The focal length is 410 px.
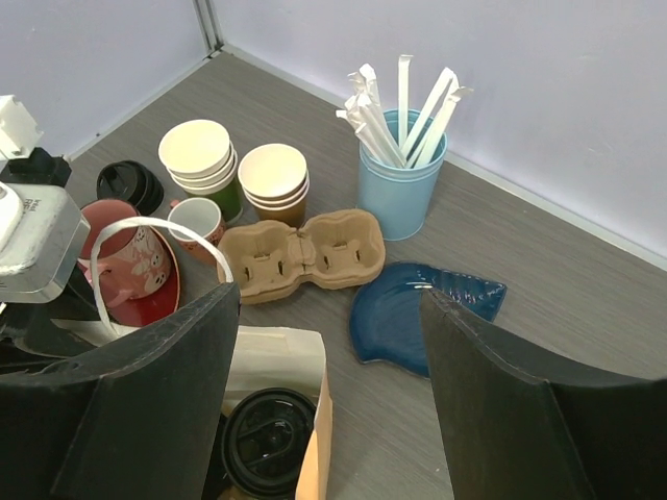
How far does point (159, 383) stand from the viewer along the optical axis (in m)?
0.09

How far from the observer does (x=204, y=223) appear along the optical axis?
1.785ft

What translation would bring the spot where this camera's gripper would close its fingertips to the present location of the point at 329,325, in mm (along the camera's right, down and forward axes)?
(-4, 82, 389)

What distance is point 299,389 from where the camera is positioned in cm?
37.5

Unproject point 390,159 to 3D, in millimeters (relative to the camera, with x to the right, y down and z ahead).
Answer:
(68, -111, 506)

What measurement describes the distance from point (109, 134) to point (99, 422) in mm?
780

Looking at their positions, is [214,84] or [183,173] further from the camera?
[214,84]

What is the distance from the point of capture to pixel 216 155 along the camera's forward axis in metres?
0.50

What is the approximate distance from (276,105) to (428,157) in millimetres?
357

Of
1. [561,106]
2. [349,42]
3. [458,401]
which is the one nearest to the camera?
[458,401]

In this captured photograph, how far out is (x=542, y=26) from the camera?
486 mm

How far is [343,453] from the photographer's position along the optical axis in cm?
46.1

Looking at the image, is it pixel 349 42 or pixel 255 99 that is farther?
pixel 255 99

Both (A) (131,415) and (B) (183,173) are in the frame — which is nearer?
(A) (131,415)

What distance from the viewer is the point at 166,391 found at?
0.09 m

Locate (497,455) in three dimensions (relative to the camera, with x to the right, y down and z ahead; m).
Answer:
(0.032, 0.041, 0.081)

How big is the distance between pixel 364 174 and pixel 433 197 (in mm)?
170

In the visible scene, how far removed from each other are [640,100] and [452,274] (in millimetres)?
302

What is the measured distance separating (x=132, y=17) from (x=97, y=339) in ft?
2.19

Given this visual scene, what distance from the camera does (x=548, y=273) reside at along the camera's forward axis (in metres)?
0.57

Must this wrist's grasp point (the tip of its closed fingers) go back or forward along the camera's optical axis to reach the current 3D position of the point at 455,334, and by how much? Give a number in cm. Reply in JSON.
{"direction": "back", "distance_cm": 4.3}

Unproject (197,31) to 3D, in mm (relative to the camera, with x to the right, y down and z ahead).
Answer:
(-285, -451, 837)

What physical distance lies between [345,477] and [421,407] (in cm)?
11.8

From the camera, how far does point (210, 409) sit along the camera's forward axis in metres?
0.12

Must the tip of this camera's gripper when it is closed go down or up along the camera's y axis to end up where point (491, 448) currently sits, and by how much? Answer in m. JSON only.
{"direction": "down", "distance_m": 0.023}

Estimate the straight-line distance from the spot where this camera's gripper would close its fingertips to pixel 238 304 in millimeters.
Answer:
34

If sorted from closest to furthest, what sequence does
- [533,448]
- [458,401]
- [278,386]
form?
[533,448] → [458,401] → [278,386]
